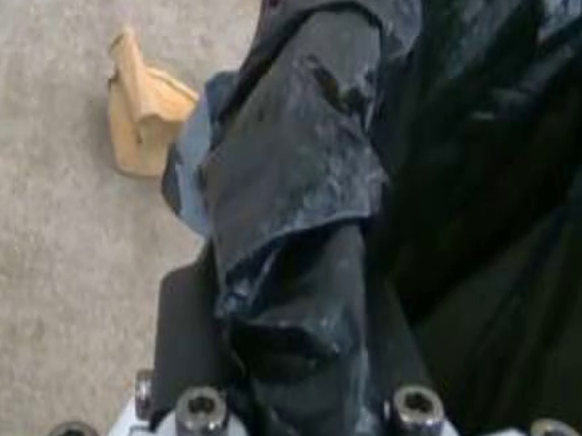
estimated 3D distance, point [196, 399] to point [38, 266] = 0.44 m
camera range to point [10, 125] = 0.54 m
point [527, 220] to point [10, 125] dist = 0.47 m
